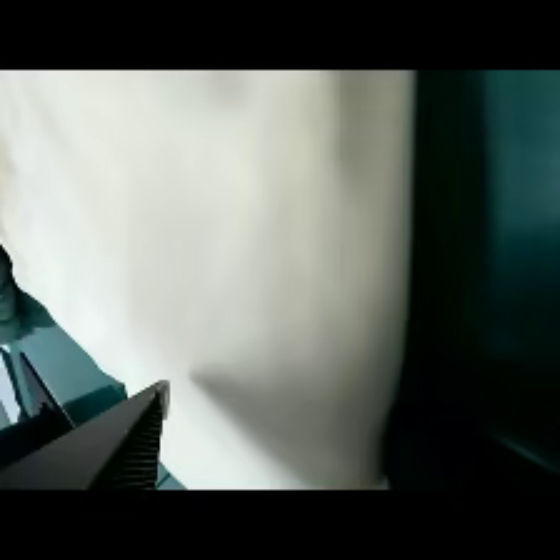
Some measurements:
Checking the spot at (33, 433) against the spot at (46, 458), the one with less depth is the spot at (46, 458).
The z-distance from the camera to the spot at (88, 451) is 12.1cm.
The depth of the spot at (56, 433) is 64.8cm.
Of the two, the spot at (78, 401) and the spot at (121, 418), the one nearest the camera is the spot at (121, 418).
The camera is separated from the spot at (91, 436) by 12.8cm.
